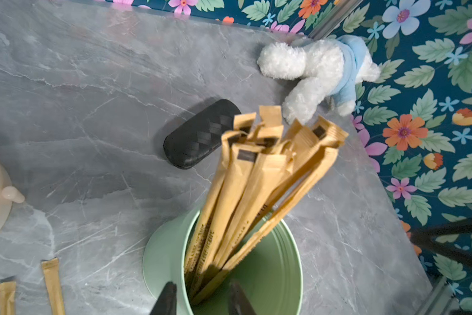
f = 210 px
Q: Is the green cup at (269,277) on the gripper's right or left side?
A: Right, judging by the image.
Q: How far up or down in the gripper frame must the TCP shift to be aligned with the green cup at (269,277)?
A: Move the gripper 7.3 centimetres down.
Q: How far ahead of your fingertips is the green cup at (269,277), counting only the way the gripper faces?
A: The green cup at (269,277): 6.4 centimetres.
